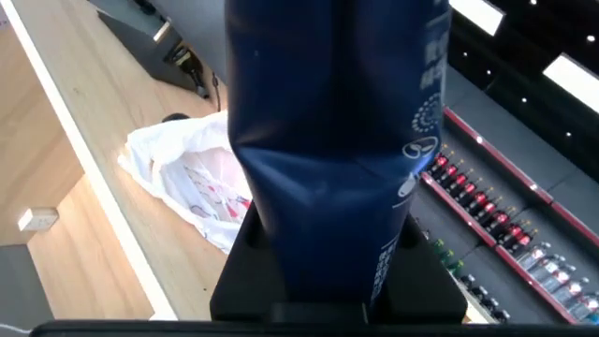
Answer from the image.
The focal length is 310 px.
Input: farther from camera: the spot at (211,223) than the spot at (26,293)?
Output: no
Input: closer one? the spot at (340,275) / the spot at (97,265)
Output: spot at (340,275)
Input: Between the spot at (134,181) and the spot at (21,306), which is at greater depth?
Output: spot at (21,306)
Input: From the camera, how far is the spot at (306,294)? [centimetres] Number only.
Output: 6.7
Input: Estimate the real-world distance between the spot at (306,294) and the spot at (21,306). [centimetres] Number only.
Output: 144.0
